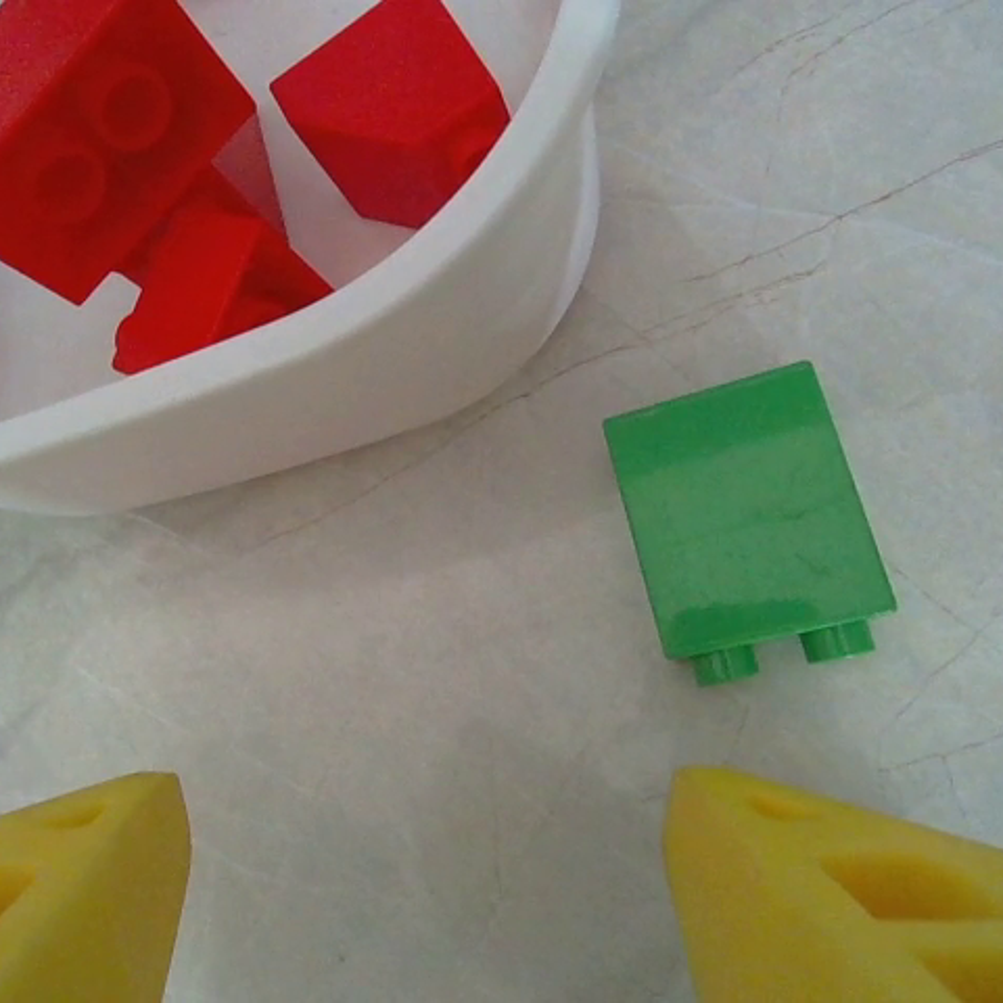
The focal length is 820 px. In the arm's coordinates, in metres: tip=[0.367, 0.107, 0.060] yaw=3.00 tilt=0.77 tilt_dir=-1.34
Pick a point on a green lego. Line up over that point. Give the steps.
Green lego: at (749, 525)
Going straight down, the gripper lands at: (517, 781)
Error right in the image: about 0.039 m
Error up in the image: about 0.038 m
Image right, in the arm's axes = (cos(yaw), sin(yaw)) = (cos(3.00), sin(3.00)) = (-0.990, 0.141)
Image up, in the arm's axes = (-sin(yaw), cos(yaw)) = (-0.141, -0.990)
Move = error right * image right + error up * image up = 0.039 * (-0.990, 0.141) + 0.038 * (-0.141, -0.990) = (-0.044, -0.032) m
Target = tip + move = (0.367, 0.107) + (-0.044, -0.032) = (0.323, 0.075) m
Distance to move = sqrt((-0.044)^2 + (-0.032)^2) = 0.054 m
Lined up before moving (within 0.02 m)? 0.054 >= 0.02, so no
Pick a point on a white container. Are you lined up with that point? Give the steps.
White container: at (381, 356)
Going straight down, the gripper lands at: (517, 781)
Error right in the image: about -0.003 m
Error up in the image: about 0.054 m
Image right, in the arm's axes = (cos(yaw), sin(yaw)) = (cos(3.00), sin(3.00)) = (-0.990, 0.141)
Image up, in the arm's axes = (-sin(yaw), cos(yaw)) = (-0.141, -0.990)
Move = error right * image right + error up * image up = -0.003 * (-0.990, 0.141) + 0.054 * (-0.141, -0.990) = (-0.005, -0.054) m
Target = tip + move = (0.367, 0.107) + (-0.005, -0.054) = (0.362, 0.053) m
Distance to move = sqrt((-0.005)^2 + (-0.054)^2) = 0.054 m
Lined up (within 0.02 m)? 0.054 >= 0.02, so no
